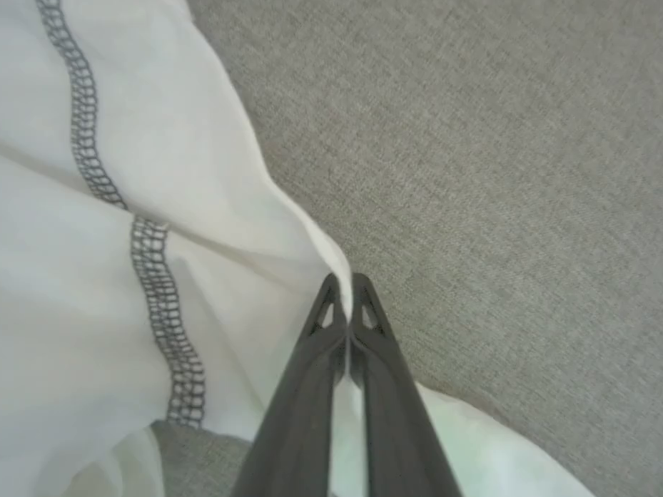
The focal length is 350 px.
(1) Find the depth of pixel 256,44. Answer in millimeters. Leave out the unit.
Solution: 106
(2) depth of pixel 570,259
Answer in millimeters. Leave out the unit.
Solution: 124
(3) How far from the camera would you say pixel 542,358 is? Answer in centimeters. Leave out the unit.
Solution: 12.1
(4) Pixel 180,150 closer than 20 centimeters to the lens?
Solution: Yes
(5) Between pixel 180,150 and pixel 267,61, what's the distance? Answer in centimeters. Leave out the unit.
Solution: 3.9
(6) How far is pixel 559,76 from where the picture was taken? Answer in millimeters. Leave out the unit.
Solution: 124
